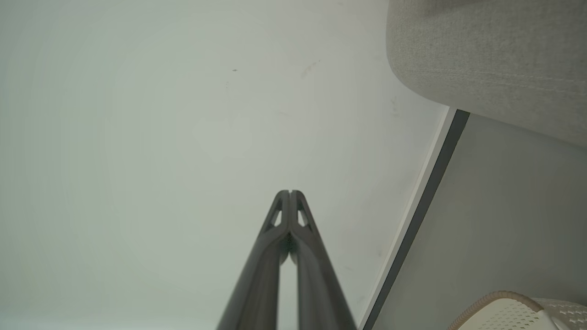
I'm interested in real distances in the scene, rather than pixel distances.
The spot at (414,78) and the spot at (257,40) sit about 33.8cm from each other.
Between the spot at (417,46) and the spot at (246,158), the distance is 44.1cm.
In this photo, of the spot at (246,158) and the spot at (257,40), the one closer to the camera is the spot at (257,40).
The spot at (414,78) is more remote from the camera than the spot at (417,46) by 4.2cm.
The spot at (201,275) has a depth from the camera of 78.1cm.
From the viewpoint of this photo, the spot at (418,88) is 32.6cm away.
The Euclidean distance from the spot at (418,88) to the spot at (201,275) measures 82.8cm.
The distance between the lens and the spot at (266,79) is 51.1cm.
